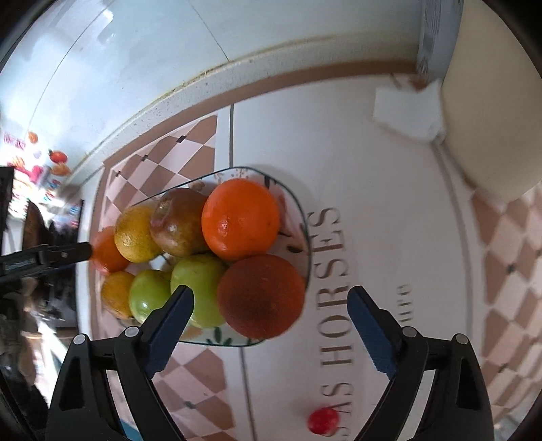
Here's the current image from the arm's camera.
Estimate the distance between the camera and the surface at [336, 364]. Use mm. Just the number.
145

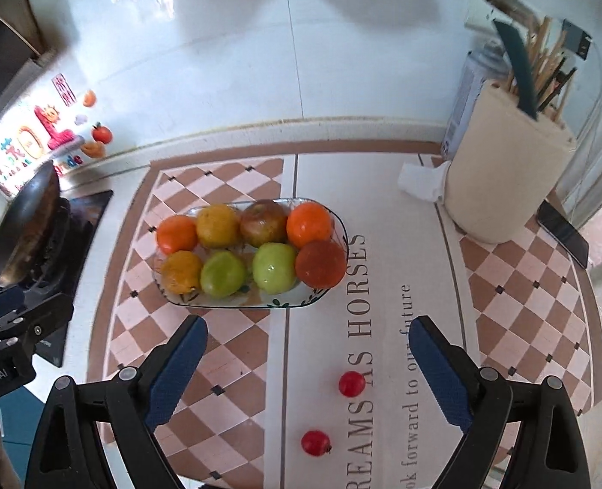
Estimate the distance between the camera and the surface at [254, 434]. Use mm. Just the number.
244

